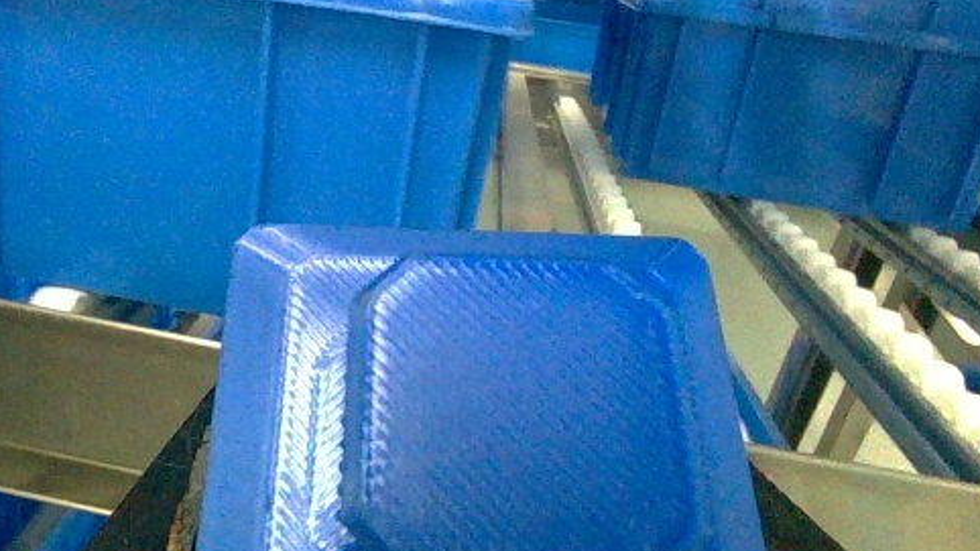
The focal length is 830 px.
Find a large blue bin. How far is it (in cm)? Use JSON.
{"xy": [478, 482], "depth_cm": 6.0}
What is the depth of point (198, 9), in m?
0.353
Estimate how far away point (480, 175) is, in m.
0.378
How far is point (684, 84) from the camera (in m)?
0.748
